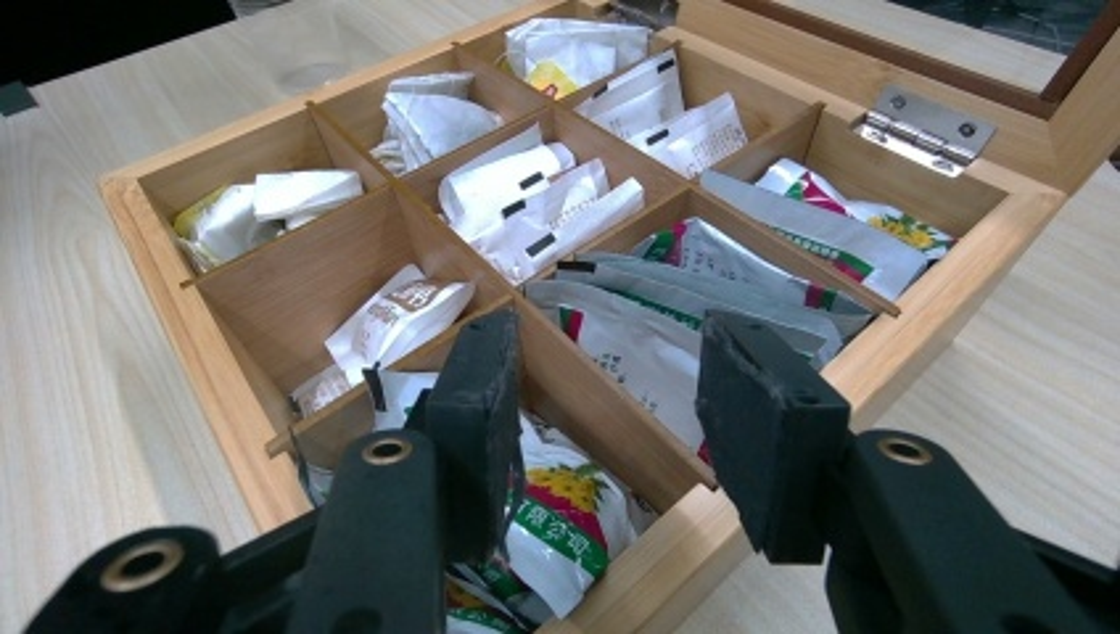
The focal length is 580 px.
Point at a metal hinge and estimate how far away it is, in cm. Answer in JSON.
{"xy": [920, 128], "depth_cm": 19.6}
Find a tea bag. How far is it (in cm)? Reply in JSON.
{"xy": [635, 104], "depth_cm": 23.5}
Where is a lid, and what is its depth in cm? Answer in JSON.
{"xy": [1013, 59], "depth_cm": 36.3}
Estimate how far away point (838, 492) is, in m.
0.068
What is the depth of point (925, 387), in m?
0.218
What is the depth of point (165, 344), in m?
0.250
